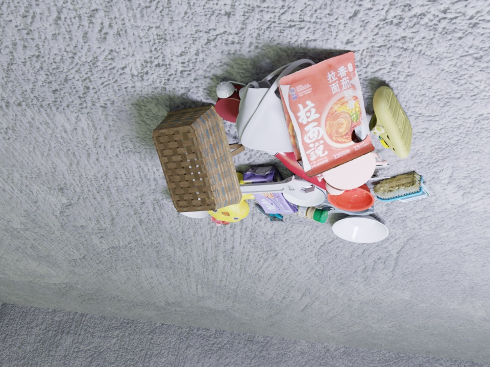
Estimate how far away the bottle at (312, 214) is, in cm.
139.8
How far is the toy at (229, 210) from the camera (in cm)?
137.7
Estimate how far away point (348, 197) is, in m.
1.274
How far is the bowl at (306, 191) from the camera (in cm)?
128.1
